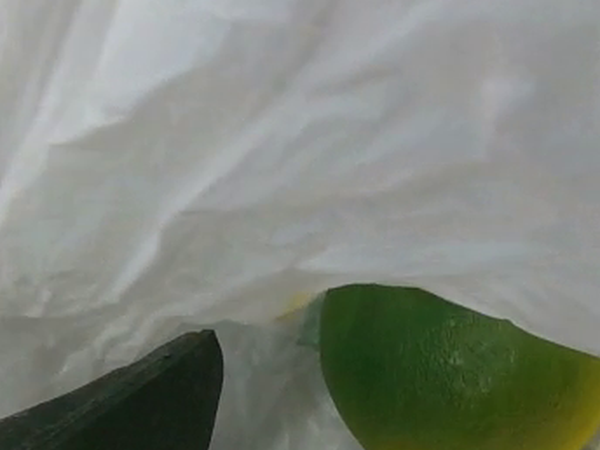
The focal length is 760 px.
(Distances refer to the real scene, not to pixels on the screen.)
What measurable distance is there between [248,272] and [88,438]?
88 mm

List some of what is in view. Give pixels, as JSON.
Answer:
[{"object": "green round fruit", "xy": [464, 382]}]

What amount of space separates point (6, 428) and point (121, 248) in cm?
8.7

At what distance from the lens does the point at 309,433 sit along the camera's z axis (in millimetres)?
199

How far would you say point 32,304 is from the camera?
7.49 inches

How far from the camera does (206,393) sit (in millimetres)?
147

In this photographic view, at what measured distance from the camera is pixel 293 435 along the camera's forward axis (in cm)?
19.8

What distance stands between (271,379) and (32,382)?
56mm

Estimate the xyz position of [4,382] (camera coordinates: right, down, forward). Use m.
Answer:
(-0.068, 0.037, 0.192)

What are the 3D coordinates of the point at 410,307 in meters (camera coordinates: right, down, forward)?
(0.026, 0.019, 0.174)

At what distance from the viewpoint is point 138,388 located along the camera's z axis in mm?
117

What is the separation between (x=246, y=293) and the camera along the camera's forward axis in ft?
0.61

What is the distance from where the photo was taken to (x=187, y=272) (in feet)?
0.61

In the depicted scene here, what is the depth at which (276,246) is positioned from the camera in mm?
185
